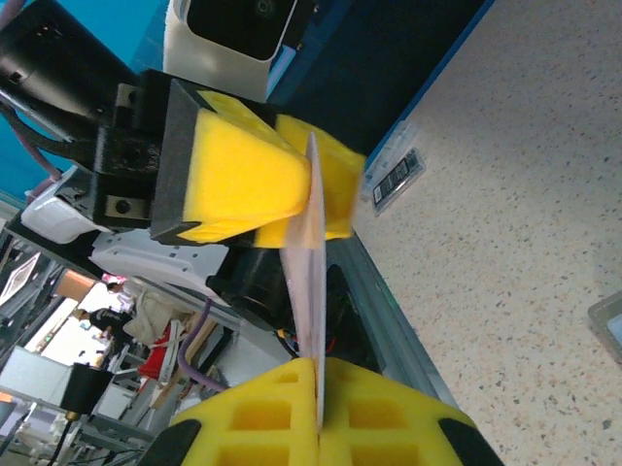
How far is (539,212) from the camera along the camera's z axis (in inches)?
11.32

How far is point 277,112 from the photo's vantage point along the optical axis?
162 millimetres

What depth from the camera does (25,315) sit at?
422.9cm

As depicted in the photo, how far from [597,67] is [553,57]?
0.066m

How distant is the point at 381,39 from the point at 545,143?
1.335ft

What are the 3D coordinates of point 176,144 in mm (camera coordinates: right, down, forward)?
(-45, -31, 126)

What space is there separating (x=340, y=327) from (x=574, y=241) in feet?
0.815

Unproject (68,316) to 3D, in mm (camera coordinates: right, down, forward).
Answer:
(-2624, 862, 4052)

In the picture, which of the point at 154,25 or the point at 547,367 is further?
the point at 154,25

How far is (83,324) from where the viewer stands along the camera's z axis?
4012 mm

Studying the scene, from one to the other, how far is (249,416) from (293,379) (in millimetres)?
13

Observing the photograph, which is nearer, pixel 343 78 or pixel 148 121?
pixel 148 121

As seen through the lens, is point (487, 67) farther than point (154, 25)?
No

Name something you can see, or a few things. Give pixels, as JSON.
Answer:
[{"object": "pale credit card", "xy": [313, 262]}]

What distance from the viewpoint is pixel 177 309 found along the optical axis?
101.4cm

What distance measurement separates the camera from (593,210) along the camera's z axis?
0.251m

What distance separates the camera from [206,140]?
4.35 inches

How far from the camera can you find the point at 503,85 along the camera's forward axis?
42.1cm
